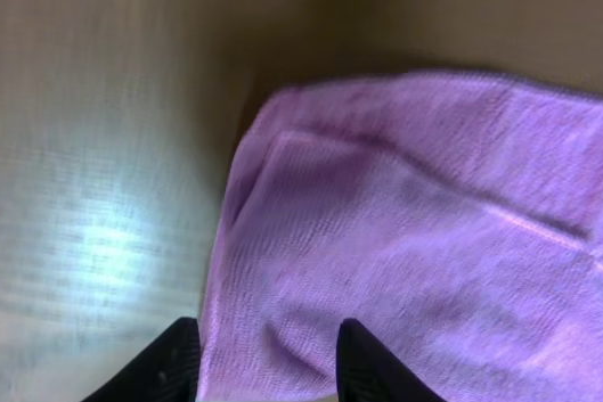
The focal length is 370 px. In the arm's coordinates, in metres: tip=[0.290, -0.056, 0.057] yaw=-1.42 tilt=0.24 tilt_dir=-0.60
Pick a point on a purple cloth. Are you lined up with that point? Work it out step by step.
Purple cloth: pixel (425, 210)
Where the gripper would land: (240, 256)
Error right in the picture ≈ 0.076 m
Error up in the picture ≈ 0.016 m
Picture right, in the arm's axes = (cos(yaw), sin(yaw)) = (cos(-1.42), sin(-1.42)) = (0.150, -0.989)
Picture up, in the arm's axes = (-sin(yaw), cos(yaw)) = (0.989, 0.150)
Move = error right × picture right + error up × picture up = 0.076 × (0.150, -0.989) + 0.016 × (0.989, 0.150) = (0.027, -0.073) m
Goal = tip + move = (0.290, -0.056) + (0.027, -0.073) = (0.317, -0.129) m
Distance to move = √(0.027² + (-0.073)²) = 0.078 m
Lined up (within 0.02 m)? 0.078 ≥ 0.02, so no
